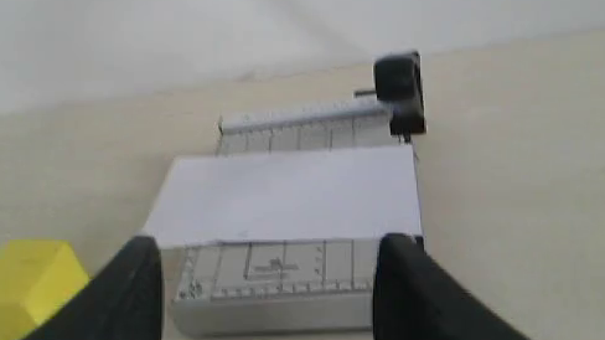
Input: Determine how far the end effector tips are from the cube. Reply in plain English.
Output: The distance separating the cube from the fingertips is 410 mm.
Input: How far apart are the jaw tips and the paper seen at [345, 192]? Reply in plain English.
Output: The paper lies roughly 380 mm from the fingertips.
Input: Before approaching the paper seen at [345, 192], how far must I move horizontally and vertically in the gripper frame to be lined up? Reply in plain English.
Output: To line the gripper up with the paper seen at [345, 192] in its own frame, it should move 65 mm to the right and 160 mm down.
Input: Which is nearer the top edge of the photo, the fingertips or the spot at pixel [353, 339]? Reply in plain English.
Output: The fingertips are closer to the top edge than the spot at pixel [353, 339].
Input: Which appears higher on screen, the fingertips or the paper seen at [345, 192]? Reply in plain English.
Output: In the photo, the paper seen at [345, 192] appears higher than the fingertips.
